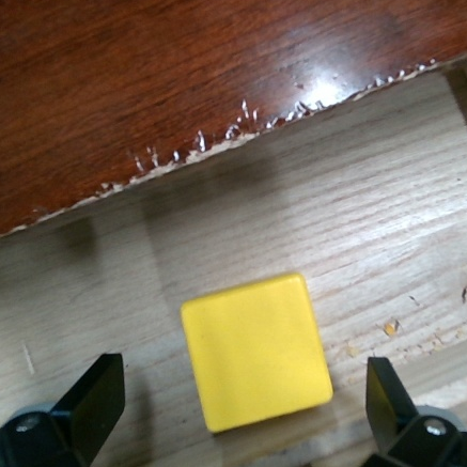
Query: In the frame, is the drawer at pixel (440, 204) left or right of the gripper jaws?
Result: Right
Query: Is the drawer at pixel (440, 204) down or up from the yellow block at pixel (260, 369) as it appears in the image?
Result: Up
Query: Which is it in the photo: is the drawer at pixel (440, 204) to the left or to the right of the yellow block at pixel (260, 369)?
Result: Right
